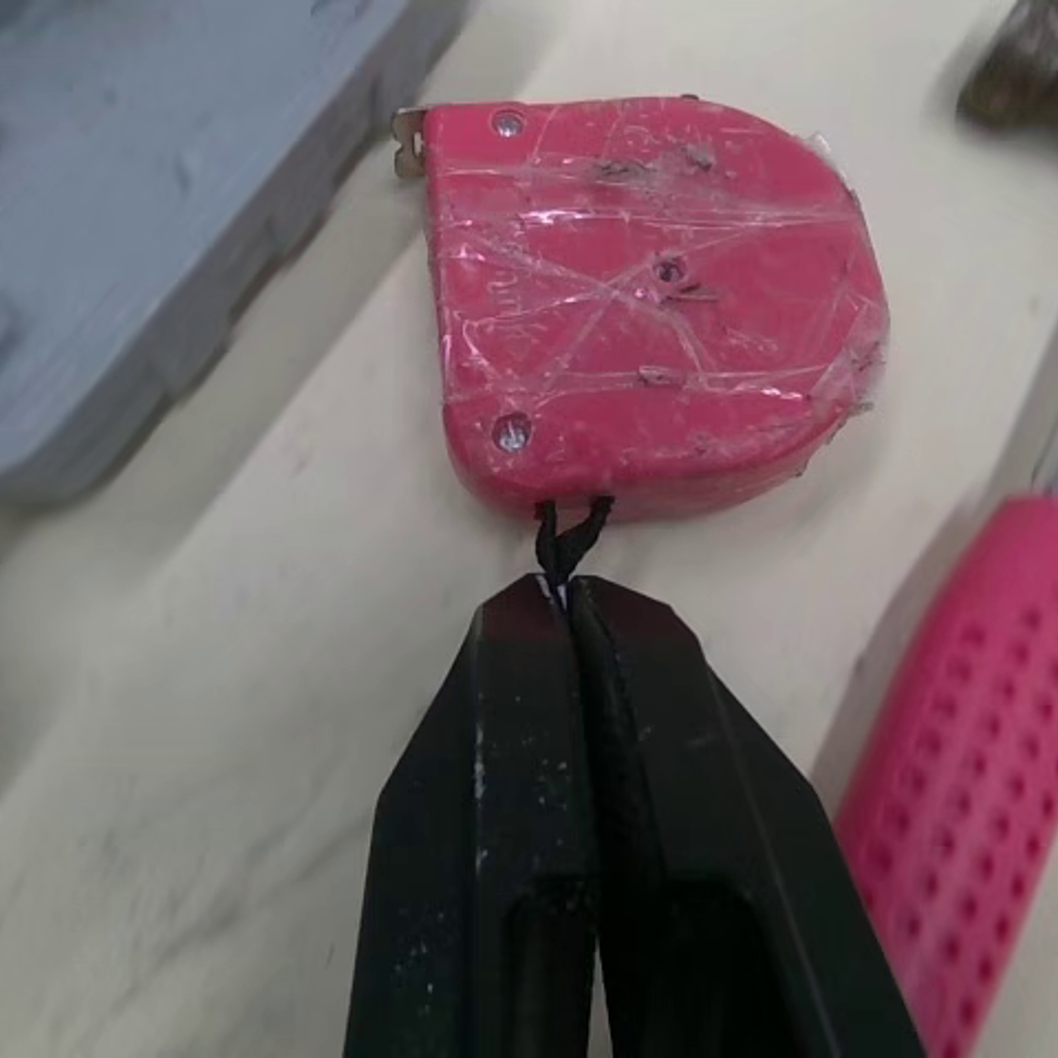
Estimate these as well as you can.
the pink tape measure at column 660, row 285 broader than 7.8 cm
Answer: No.
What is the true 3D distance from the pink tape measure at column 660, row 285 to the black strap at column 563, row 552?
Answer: 3 cm.
